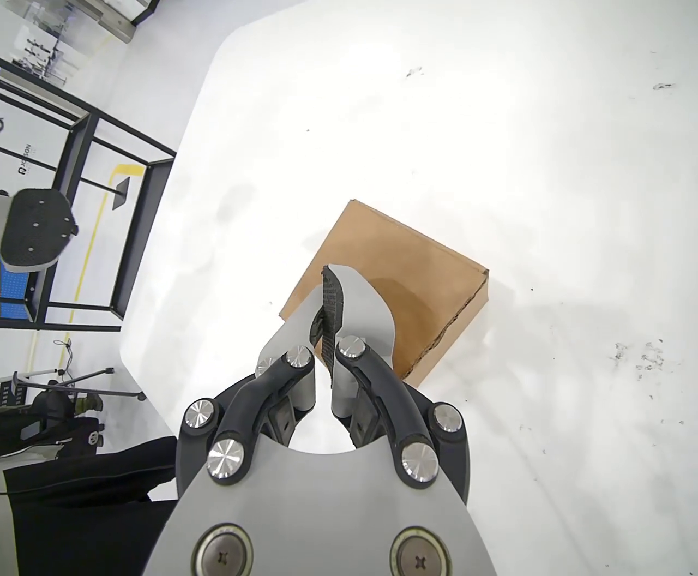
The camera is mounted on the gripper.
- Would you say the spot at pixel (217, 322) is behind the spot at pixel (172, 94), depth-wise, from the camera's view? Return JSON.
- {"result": false}
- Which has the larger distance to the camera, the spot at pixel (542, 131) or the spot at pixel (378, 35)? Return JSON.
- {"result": "spot at pixel (378, 35)"}
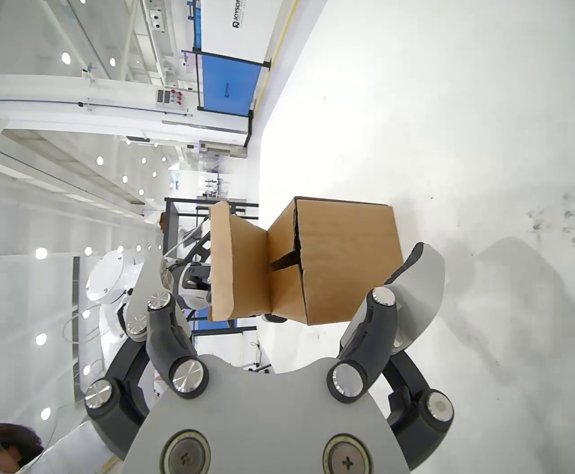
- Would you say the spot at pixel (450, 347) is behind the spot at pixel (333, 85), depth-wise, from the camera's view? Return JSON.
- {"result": false}
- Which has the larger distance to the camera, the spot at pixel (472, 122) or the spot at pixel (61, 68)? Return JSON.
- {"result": "spot at pixel (61, 68)"}
